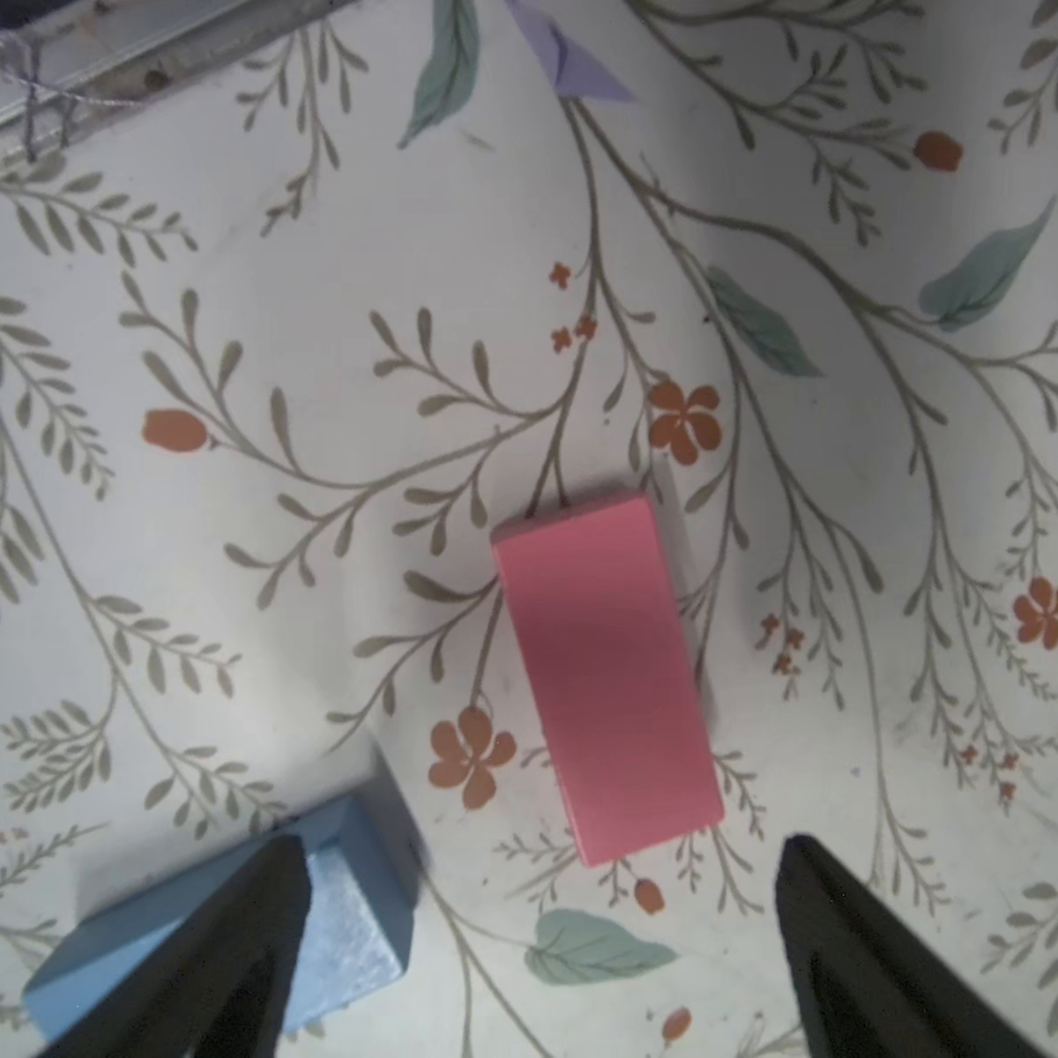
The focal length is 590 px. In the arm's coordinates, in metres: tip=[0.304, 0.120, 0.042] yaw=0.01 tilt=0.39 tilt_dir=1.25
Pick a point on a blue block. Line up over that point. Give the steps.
Blue block: at (353, 905)
Going straight down, the gripper lands at: (522, 775)
Gap right in the image ≈ -0.032 m
Gap up in the image ≈ -0.013 m
Image right, in the arm's axes = (cos(yaw), sin(yaw)) = (cos(0.01), sin(0.01)) = (1.000, 0.010)
Image up, in the arm's axes = (-sin(yaw), cos(yaw)) = (-0.010, 1.000)
Move = gap right * image right + gap up * image up = -0.032 * (1.000, 0.010) + (-0.013) * (-0.010, 1.000) = (-0.032, -0.013) m
New position = tip + move = (0.304, 0.120) + (-0.032, -0.013) = (0.272, 0.107) m
Distance to move = sqrt((-0.032)^2 + (-0.013)^2) = 0.035 m
Lined up before the move (within 0.02 m)? 0.035 >= 0.02, so no
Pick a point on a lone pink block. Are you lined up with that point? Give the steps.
Lone pink block: at (606, 677)
Going straight down, the gripper lands at: (522, 775)
Gap right in the image ≈ 0.013 m
Gap up in the image ≈ 0.025 m
Image right, in the arm's axes = (cos(yaw), sin(yaw)) = (cos(0.01), sin(0.01)) = (1.000, 0.010)
Image up, in the arm's axes = (-sin(yaw), cos(yaw)) = (-0.010, 1.000)
Move = gap right * image right + gap up * image up = 0.013 * (1.000, 0.010) + 0.025 * (-0.010, 1.000) = (0.013, 0.025) m
New position = tip + move = (0.304, 0.120) + (0.013, 0.025) = (0.317, 0.145) m
Distance to move = sqrt(0.013^2 + 0.025^2) = 0.028 m
Lined up (within 0.02 m)? 0.028 >= 0.02, so no
